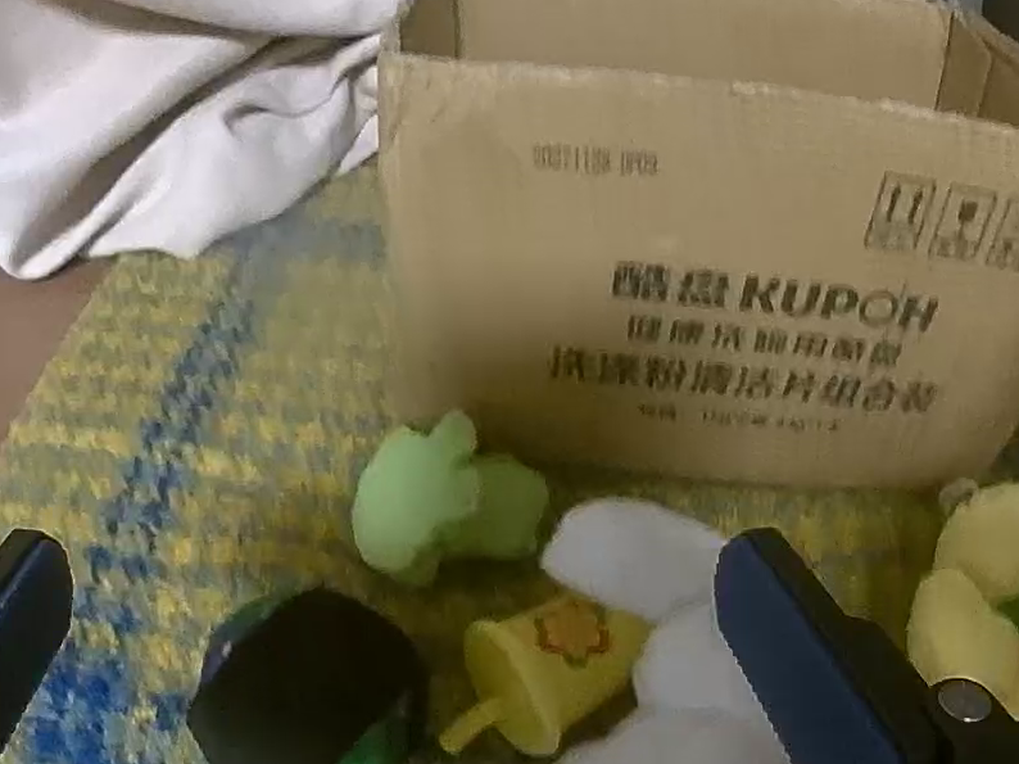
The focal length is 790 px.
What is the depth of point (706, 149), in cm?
18.6
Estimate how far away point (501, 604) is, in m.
0.237
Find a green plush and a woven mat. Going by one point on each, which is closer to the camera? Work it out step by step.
Green plush: pixel (439, 511), depth ~ 23.1 cm
Woven mat: pixel (172, 414), depth ~ 31.3 cm
Comparison: 23.1 < 31.3
Closer to the camera: green plush
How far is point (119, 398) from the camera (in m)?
0.323
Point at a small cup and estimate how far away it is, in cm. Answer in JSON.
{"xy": [551, 658], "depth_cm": 18.7}
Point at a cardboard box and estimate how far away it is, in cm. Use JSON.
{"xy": [734, 261], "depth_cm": 20.4}
